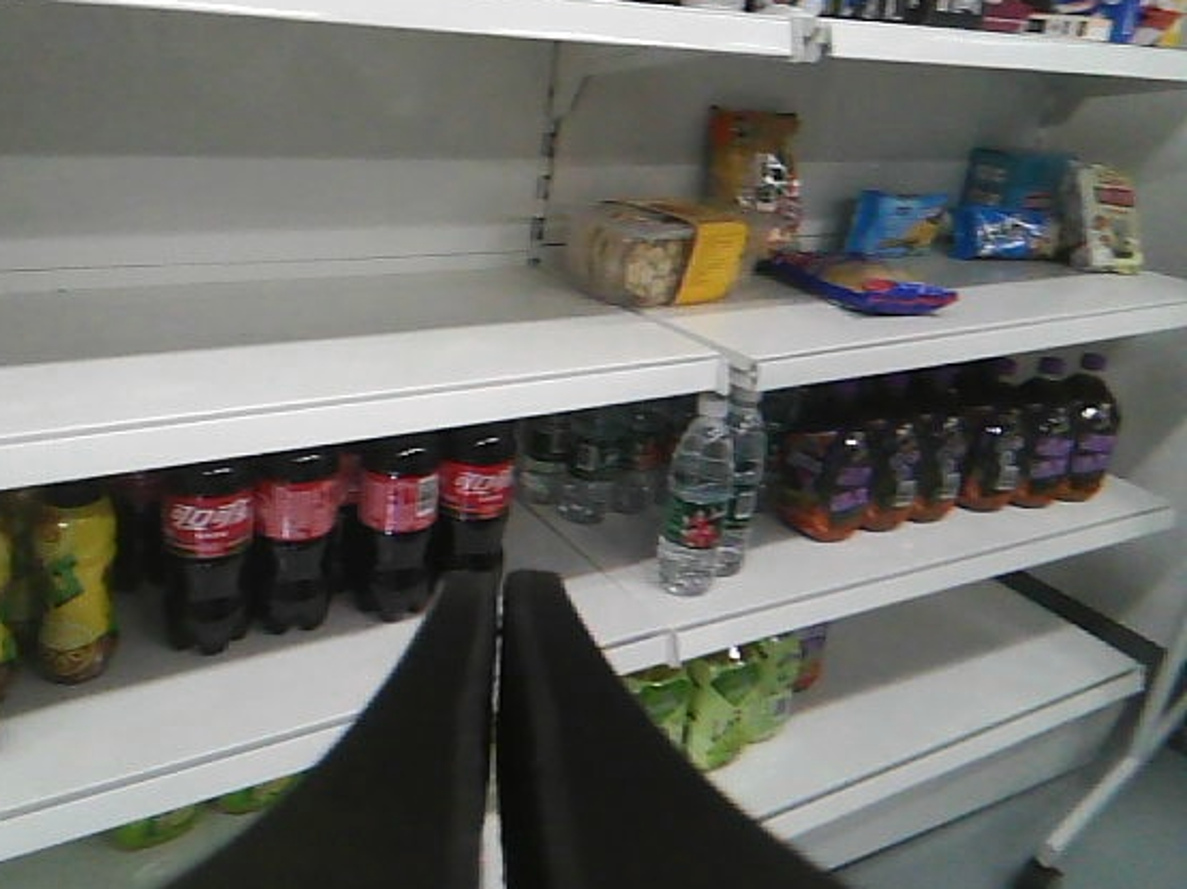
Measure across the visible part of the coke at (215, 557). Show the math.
Physical size ~ 6.6 cm
Endpoints: (167, 557), (244, 557)
Size in the image = 244 - 167 = 77 px
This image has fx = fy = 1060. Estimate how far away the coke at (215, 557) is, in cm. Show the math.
Depth = focal length * physical size / size in the image = 1060 * 6.6 / 77 = 90.9 cm
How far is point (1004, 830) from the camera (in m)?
1.486
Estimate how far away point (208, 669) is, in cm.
95.0
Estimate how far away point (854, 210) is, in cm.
148.1
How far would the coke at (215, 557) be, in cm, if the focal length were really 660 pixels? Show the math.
Depth = focal length * physical size / size in the image = 660 * 6.6 / 77 = 56.6 cm
